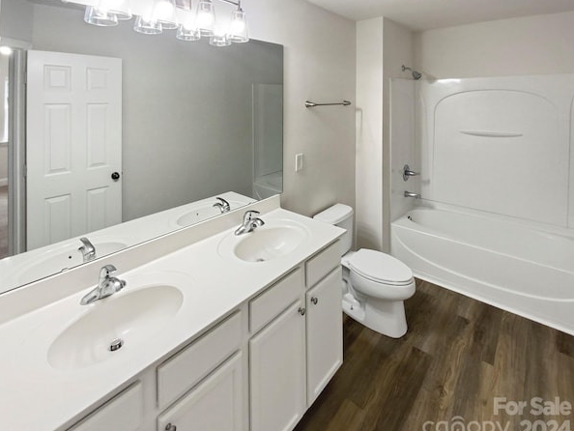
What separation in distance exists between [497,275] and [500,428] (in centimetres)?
132

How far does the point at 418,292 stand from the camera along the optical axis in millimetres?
2826

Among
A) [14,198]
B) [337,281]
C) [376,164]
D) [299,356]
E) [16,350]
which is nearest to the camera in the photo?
[16,350]

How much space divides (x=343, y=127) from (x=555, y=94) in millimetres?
1706

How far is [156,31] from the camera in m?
1.44

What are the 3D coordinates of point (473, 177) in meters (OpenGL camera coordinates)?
(1.81, 0.37, -3.20)

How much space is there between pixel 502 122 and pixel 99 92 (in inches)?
125

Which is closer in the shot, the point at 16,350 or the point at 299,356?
the point at 16,350

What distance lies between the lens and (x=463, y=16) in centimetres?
277

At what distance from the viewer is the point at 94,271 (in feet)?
4.11

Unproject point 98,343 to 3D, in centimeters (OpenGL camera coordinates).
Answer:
(-64, -43, -109)

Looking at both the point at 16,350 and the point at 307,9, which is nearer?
the point at 16,350

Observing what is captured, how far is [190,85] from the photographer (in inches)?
63.9

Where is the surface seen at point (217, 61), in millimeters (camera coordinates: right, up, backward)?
(-365, 812, -1736)

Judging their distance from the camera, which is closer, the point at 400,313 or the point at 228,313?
the point at 228,313

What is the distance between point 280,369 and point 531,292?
2.14 metres

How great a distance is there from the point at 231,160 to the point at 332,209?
3.50 ft

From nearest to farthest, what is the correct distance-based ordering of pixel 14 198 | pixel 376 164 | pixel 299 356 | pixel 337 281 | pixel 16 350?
1. pixel 16 350
2. pixel 14 198
3. pixel 299 356
4. pixel 337 281
5. pixel 376 164

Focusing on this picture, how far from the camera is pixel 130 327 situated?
1.18 m

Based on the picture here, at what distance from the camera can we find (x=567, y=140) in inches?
105

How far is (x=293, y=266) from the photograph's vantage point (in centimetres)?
139

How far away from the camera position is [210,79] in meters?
1.71

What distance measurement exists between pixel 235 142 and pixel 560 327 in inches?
102
